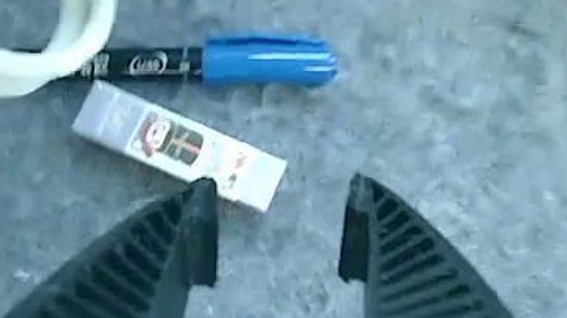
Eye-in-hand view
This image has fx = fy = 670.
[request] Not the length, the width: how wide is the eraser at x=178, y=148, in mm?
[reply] 16
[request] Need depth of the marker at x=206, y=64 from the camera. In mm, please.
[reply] 204
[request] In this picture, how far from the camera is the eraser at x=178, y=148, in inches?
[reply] 7.6
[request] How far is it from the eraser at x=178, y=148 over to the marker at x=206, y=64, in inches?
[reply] 1.1
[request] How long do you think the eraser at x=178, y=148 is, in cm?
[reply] 6.1
